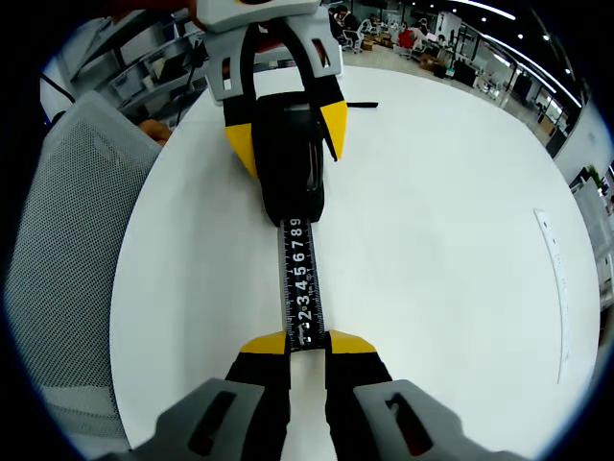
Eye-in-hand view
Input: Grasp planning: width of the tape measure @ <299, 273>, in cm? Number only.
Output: 2.3
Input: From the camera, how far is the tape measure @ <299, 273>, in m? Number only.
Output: 0.133
